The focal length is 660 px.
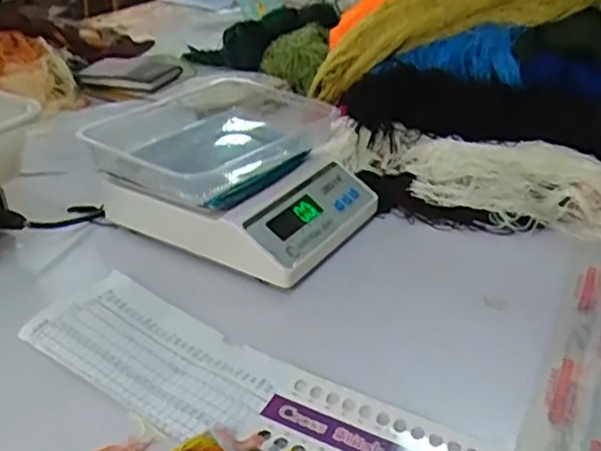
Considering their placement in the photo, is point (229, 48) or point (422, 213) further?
point (229, 48)

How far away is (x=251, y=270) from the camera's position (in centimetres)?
64.3

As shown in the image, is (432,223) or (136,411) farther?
(432,223)

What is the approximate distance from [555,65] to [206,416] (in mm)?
646

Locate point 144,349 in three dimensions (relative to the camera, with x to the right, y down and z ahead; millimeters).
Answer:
(-129, 103, 552)

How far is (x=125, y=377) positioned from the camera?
0.523 metres

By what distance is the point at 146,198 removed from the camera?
678 millimetres

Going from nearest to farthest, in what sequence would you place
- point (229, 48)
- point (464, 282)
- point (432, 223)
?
point (464, 282)
point (432, 223)
point (229, 48)

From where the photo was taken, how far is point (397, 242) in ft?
2.359

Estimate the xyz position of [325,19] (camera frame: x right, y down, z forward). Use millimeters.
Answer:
(45, -371, 1187)

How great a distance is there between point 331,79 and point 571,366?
1.830 ft

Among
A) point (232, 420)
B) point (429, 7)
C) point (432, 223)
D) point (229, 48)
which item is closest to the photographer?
point (232, 420)

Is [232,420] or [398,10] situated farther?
[398,10]

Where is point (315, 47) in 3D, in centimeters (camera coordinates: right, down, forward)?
(2.5, -29.2, 108.6)

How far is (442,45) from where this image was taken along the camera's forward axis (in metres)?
0.855

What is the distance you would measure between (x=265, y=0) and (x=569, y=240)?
0.934m

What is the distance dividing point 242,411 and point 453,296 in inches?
10.31

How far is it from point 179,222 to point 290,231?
0.112 metres

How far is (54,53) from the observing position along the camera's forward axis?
1.098 m

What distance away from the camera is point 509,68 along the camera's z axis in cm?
83.3

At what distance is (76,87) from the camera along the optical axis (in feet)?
3.565

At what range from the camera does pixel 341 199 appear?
72.7 centimetres

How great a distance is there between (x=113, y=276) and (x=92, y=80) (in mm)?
565
